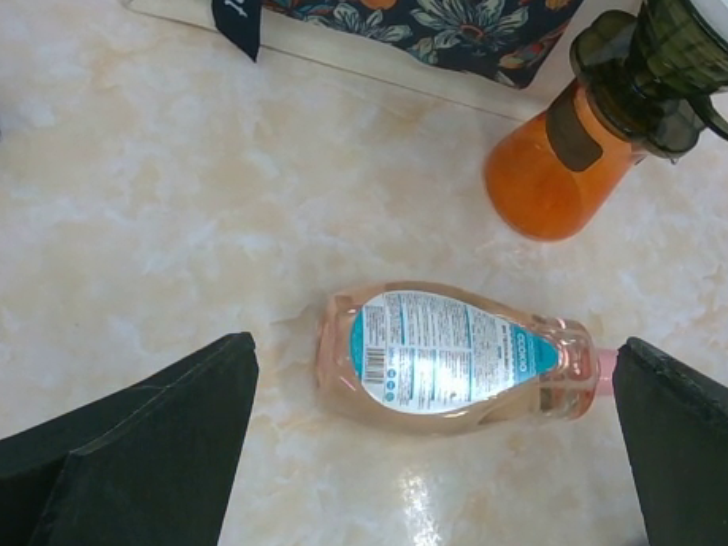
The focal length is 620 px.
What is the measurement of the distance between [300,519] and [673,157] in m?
0.288

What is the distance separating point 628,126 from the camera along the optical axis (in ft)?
1.070

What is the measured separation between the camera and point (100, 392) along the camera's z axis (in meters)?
0.333

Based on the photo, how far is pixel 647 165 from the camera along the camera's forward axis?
0.512 metres

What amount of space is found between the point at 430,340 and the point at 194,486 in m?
0.231

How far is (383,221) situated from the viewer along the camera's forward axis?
0.418 metres

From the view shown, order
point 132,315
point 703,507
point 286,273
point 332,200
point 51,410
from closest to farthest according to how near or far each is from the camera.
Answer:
point 703,507
point 51,410
point 132,315
point 286,273
point 332,200

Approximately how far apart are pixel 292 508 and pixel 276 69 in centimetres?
28.8

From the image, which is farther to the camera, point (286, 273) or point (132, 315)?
point (286, 273)

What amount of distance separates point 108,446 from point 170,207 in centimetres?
30.9

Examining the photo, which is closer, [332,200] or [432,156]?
[332,200]

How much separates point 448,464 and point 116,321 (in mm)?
205

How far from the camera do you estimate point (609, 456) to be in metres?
0.399

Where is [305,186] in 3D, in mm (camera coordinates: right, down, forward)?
(-37, -56, 411)

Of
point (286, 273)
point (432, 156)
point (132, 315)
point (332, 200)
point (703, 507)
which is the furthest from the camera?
point (432, 156)

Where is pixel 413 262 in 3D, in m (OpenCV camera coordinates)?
(0.033, -0.007, 0.412)

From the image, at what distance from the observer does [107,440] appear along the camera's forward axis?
0.293ft

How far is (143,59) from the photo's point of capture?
16.23 inches

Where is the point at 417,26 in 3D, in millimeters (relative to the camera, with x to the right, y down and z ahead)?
(37, -169, 423)

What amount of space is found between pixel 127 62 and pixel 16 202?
0.115 metres

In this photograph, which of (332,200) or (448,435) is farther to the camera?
(332,200)

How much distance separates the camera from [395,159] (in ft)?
1.440

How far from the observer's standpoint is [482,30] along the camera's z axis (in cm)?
39.4
